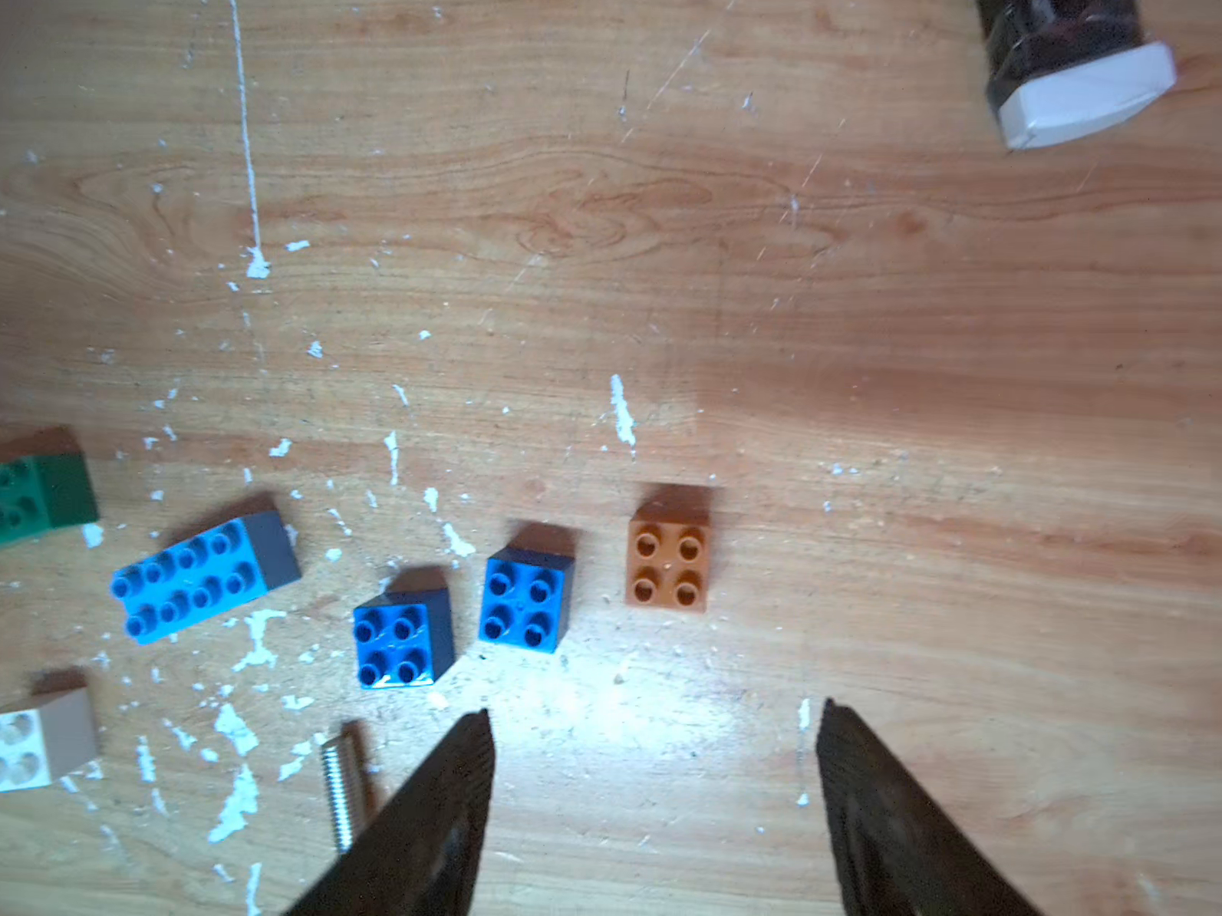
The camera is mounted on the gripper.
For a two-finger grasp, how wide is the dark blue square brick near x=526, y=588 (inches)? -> Somewhere near 1.3in.
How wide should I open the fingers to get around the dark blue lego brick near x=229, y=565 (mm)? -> Maybe 31mm.
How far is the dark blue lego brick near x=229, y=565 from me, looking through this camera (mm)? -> The camera is 214mm from the dark blue lego brick near x=229, y=565.
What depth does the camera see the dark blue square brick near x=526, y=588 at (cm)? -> Maybe 20.1cm.
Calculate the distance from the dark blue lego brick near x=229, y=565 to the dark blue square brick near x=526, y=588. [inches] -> It comes to 5.0in.
